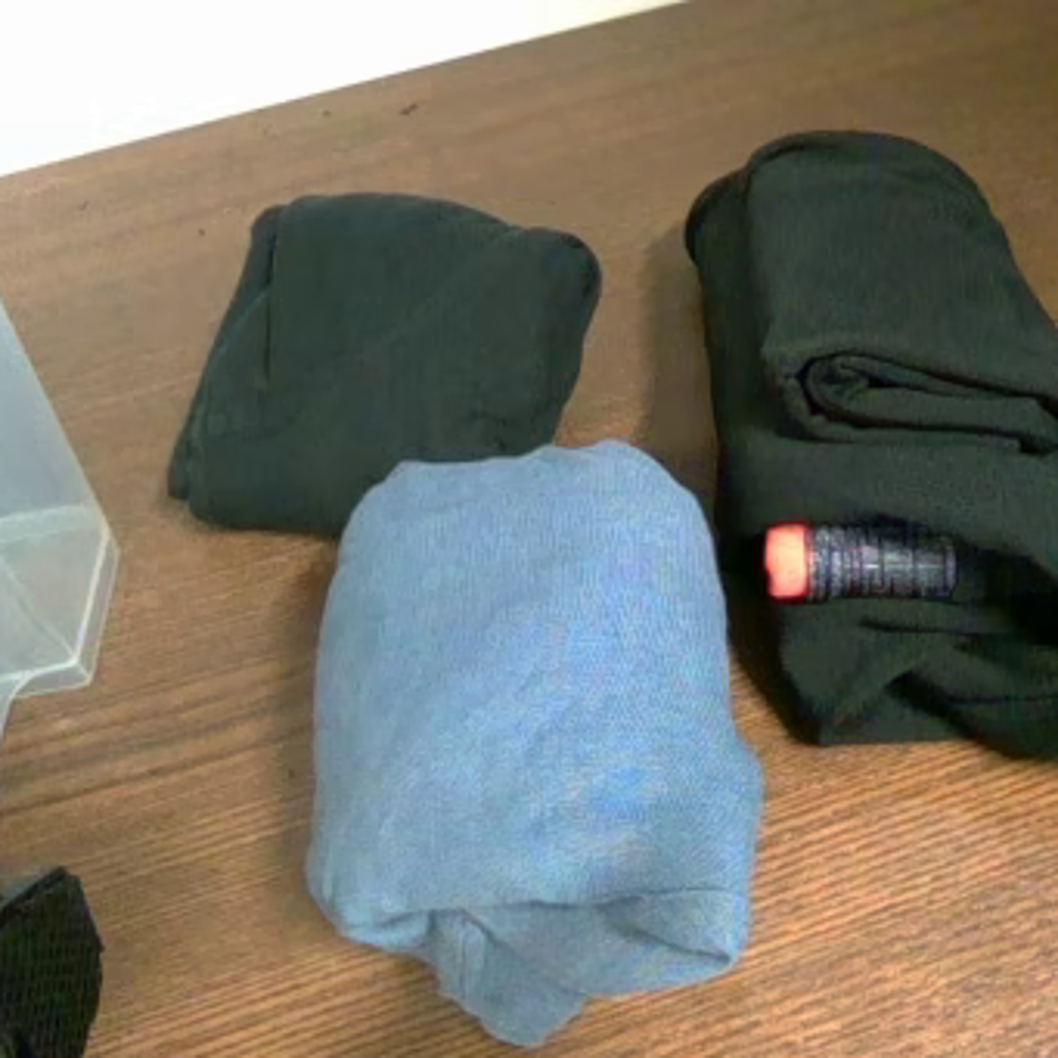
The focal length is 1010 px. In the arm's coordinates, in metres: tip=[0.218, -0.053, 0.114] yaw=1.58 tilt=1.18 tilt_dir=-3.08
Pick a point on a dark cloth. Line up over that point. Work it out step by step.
Dark cloth: pixel (907, 404)
Spot straight below the gripper: below the image
Offset right in the image ≈ 0.077 m
Offset up in the image ≈ 0.166 m
Image right, in the arm's axes = (cos(yaw), sin(yaw)) = (cos(1.58), sin(1.58)) = (-0.009, 1.000)
Image up, in the arm's axes = (-sin(yaw), cos(yaw)) = (-1.000, -0.009)
Move = offset right × image right + offset up × image up = 0.077 × (-0.009, 1.000) + 0.166 × (-1.000, -0.009) = (-0.167, 0.076) m
Goal = tip + move = (0.218, -0.053) + (-0.167, 0.076) = (0.051, 0.023) m
Distance to move = √((-0.167)² + 0.076²) = 0.183 m
Lined up already (within 0.02 m)? 0.183 ≥ 0.02, so no
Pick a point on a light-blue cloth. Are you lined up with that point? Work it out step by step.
Light-blue cloth: pixel (535, 811)
Spot straight below the gripper: below the image
Offset right in the image ≈ -0.015 m
Offset up in the image ≈ 0.051 m
Image right, in the arm's axes = (cos(yaw), sin(yaw)) = (cos(1.58), sin(1.58)) = (-0.009, 1.000)
Image up, in the arm's axes = (-sin(yaw), cos(yaw)) = (-1.000, -0.009)
Move = offset right × image right + offset up × image up = -0.015 × (-0.009, 1.000) + 0.051 × (-1.000, -0.009) = (-0.051, -0.015) m
Goal = tip + move = (0.218, -0.053) + (-0.051, -0.015) = (0.167, -0.068) m
Distance to move = √((-0.051)² + (-0.015)²) = 0.053 m
Lined up (within 0.02 m)? 0.053 ≥ 0.02, so no
